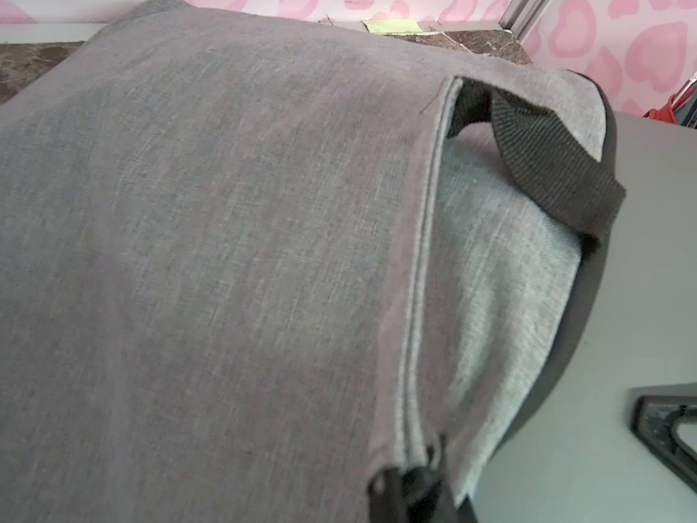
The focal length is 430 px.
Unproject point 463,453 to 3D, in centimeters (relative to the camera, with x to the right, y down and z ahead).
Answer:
(2.6, 4.0, 9.1)

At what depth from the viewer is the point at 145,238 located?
170 mm

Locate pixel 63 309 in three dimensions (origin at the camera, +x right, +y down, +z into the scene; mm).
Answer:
(-95, 16, 172)

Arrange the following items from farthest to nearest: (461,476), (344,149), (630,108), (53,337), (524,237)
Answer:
(630,108), (53,337), (344,149), (524,237), (461,476)

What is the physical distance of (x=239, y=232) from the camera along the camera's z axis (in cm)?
14.8

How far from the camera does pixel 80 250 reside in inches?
6.97

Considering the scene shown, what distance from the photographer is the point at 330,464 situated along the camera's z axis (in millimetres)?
110

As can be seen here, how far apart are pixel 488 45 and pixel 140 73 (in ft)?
1.415

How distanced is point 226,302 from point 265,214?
28 mm

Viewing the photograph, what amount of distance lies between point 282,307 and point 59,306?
0.090 m

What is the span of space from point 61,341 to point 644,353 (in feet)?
0.657

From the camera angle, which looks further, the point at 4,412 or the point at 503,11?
the point at 503,11

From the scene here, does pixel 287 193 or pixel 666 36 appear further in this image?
pixel 666 36

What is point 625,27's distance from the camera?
1.566ft

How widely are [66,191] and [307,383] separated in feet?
0.408

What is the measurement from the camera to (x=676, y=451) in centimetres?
12.4

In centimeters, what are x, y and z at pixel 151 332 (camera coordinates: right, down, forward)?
(-6.2, 2.2, 15.9)

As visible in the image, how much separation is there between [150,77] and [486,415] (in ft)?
0.617

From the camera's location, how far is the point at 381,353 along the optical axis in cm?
10.4

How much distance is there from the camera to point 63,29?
337 mm

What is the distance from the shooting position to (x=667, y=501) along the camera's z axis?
0.396 ft

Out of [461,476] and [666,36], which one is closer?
[461,476]

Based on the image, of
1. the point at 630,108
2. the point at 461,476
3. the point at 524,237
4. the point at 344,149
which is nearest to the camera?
the point at 461,476
